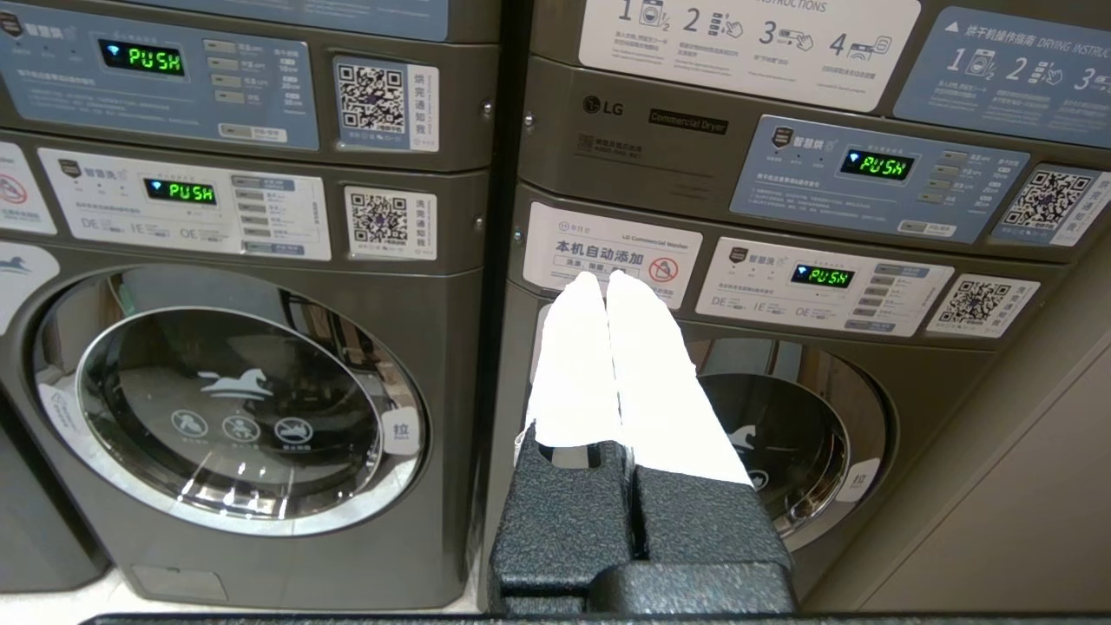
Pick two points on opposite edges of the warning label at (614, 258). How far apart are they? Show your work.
Physical span ≈ 18.8 cm
Edges: (527, 242), (690, 273)
Span in pixels = √((690 - 527)² + (273 - 242)²) = 166 px
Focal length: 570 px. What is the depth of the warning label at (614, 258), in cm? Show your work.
Depth = focal length · physical span / span in pixels = 570 · 18.8 / 166 = 64.6 cm
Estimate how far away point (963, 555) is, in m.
1.033
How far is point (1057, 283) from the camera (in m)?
0.684
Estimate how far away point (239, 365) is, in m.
0.773
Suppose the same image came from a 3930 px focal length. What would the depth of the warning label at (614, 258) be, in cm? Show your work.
Depth = focal length · physical span / span in pixels = 3930 · 18.8 / 166 = 445.1 cm
